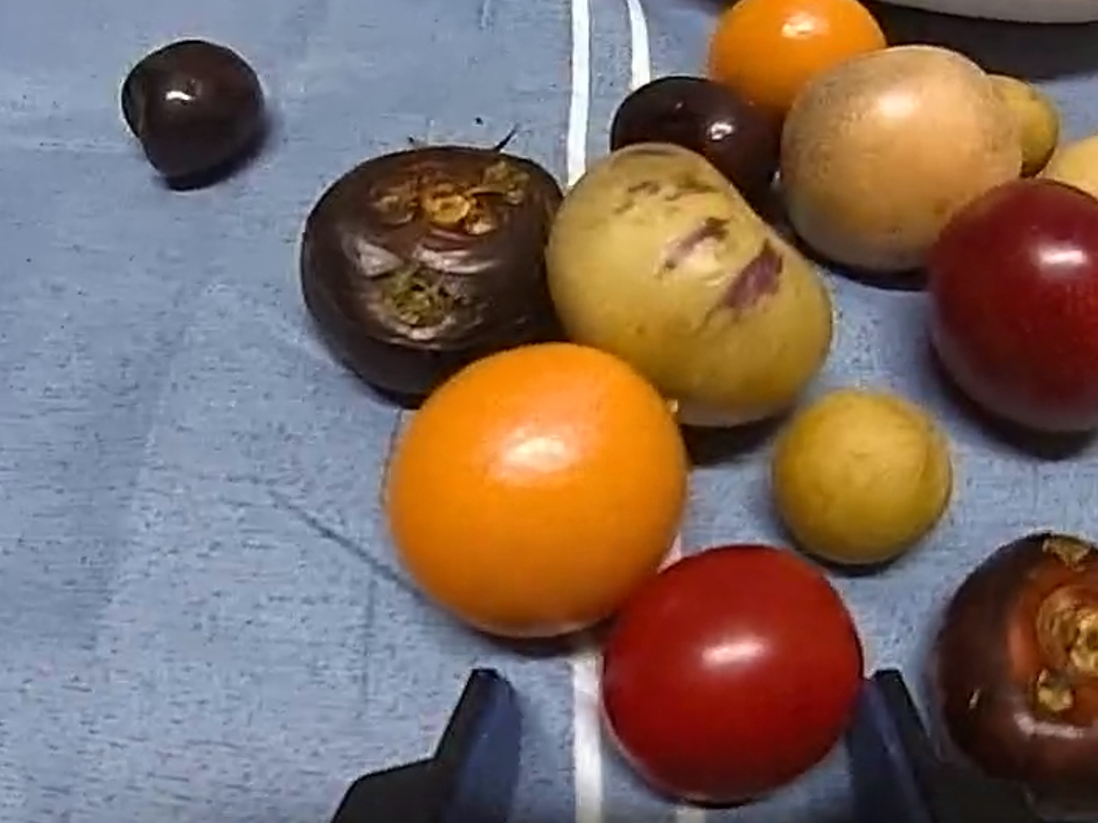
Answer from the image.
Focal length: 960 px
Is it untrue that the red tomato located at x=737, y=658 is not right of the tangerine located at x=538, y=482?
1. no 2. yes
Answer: 2
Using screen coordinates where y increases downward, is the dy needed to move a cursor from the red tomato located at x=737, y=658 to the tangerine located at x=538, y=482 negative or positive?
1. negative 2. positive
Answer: 1
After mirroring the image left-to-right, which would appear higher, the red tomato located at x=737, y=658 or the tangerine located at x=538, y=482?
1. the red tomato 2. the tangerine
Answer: 2
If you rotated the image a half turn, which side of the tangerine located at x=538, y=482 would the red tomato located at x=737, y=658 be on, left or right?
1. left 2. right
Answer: 1
